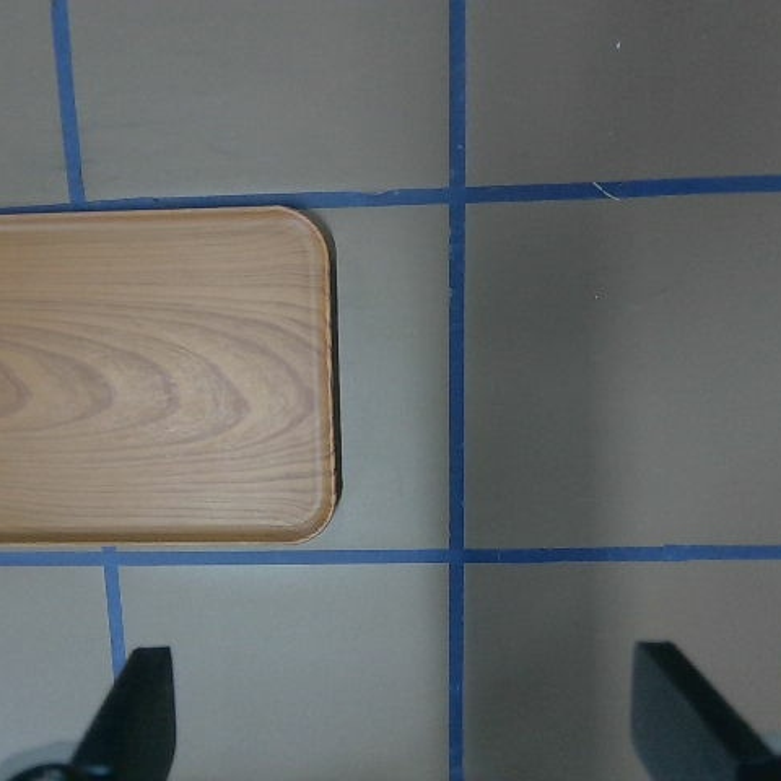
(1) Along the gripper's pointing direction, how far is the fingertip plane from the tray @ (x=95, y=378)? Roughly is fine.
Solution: Approx. 35cm
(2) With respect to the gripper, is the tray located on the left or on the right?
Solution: Left
